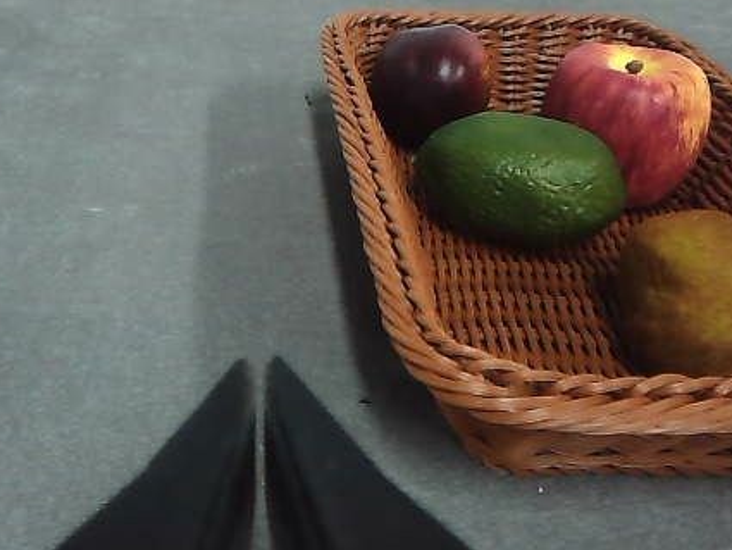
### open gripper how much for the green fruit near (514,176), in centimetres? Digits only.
5.5

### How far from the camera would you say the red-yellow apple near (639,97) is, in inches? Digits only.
13.1

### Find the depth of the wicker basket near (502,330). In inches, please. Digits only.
11.6

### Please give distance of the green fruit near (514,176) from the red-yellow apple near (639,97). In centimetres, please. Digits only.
7.3

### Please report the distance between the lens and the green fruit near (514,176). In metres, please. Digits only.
0.311

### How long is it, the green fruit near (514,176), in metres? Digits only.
0.085

